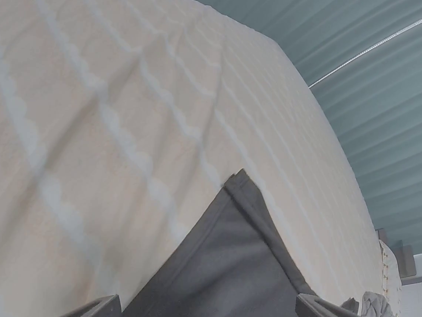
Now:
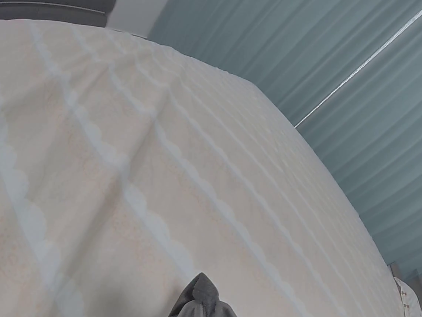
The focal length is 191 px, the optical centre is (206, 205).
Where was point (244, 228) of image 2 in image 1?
[269, 146]
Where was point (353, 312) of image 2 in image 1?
[334, 231]
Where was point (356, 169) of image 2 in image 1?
[360, 136]
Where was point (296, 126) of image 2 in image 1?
[310, 87]
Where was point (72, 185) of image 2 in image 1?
[192, 104]
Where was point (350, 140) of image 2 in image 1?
[359, 108]
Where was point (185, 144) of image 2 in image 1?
[236, 91]
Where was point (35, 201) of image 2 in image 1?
[178, 108]
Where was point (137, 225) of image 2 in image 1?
[222, 129]
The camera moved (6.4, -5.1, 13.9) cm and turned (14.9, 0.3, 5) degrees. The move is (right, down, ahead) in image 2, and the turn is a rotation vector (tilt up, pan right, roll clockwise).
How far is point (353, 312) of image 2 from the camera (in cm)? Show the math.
In image 1: (334, 231)
Lens distortion: too large to triangulate
Depth by eye ~ 27.1 cm
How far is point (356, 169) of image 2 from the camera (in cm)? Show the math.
In image 1: (360, 136)
Lens distortion: too large to triangulate
Depth by eye ~ 106.5 cm
